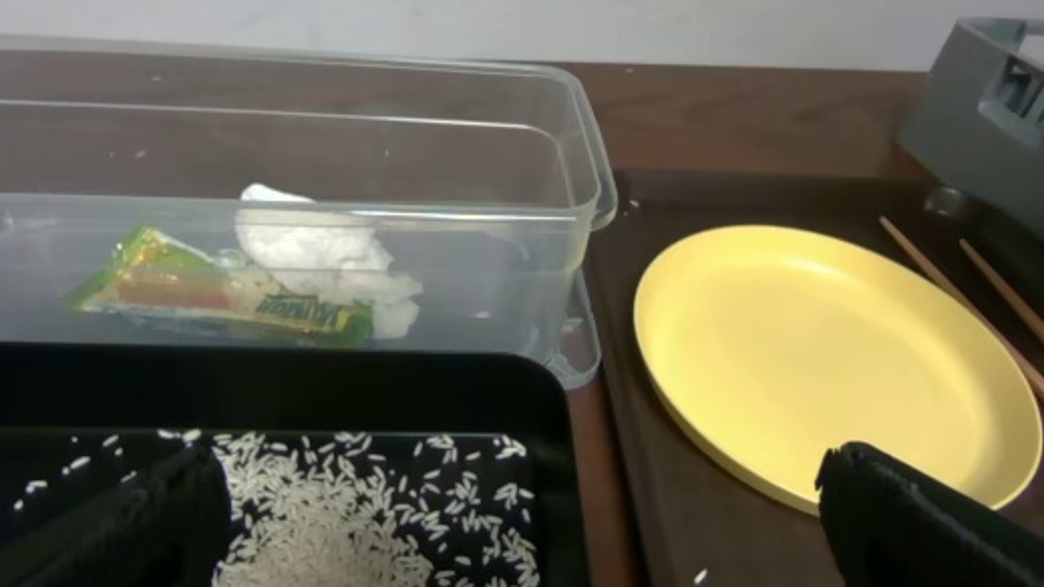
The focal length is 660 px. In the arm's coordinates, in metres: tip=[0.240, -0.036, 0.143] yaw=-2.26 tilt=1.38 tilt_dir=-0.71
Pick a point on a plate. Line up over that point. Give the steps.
Plate: at (813, 352)
Where the gripper would land: below the image
Error right in the image ≈ 0.163 m
Error up in the image ≈ 0.175 m
Image right, in the arm's axes = (cos(yaw), sin(yaw)) = (cos(-2.26), sin(-2.26)) = (-0.636, -0.772)
Image up, in the arm's axes = (-sin(yaw), cos(yaw)) = (0.772, -0.636)
Move = error right · image right + error up · image up = 0.163 · (-0.636, -0.772) + 0.175 · (0.772, -0.636) = (0.031, -0.237) m
New position = tip + move = (0.240, -0.036) + (0.031, -0.237) = (0.271, -0.273) m
Length of the move = √(0.031² + (-0.237)²) = 0.239 m
Lined up already (within 0.02 m)? 0.239 ≥ 0.02, so no
